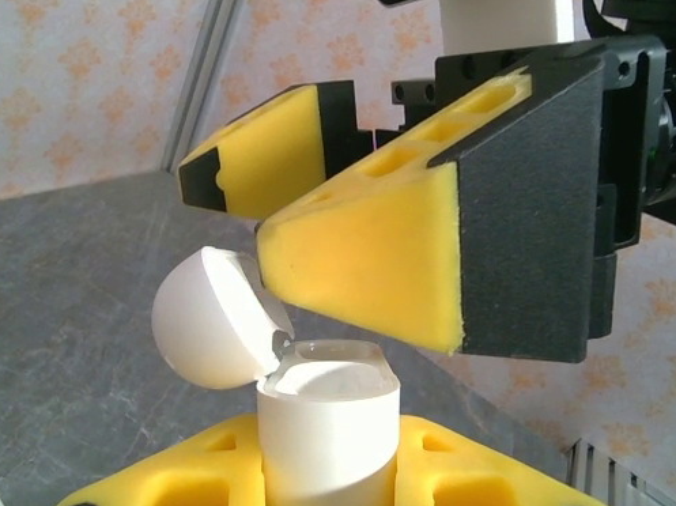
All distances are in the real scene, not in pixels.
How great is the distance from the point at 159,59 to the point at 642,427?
798 millimetres

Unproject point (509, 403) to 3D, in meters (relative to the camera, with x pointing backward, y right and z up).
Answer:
(-0.740, 0.235, -0.206)

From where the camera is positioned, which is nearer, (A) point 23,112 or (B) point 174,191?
(A) point 23,112

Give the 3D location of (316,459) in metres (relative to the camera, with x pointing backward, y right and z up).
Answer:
(-0.070, -0.003, -0.027)

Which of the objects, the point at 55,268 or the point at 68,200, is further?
the point at 68,200

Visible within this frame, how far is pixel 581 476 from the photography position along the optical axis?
64.3cm

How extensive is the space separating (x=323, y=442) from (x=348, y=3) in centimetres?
71.7

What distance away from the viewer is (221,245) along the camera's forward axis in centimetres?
72.7

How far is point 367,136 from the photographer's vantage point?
0.699ft

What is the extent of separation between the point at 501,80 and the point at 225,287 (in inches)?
2.85

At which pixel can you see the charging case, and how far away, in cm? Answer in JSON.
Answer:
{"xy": [329, 433], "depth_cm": 7.0}

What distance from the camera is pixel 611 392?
67.7cm

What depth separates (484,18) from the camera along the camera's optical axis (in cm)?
16.2

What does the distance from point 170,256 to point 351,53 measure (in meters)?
0.36

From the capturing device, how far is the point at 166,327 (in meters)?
0.08

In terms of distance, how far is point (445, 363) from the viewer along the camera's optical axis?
2.508 ft

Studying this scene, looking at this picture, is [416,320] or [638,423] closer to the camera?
[416,320]

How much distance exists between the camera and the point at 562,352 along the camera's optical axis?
0.11 m
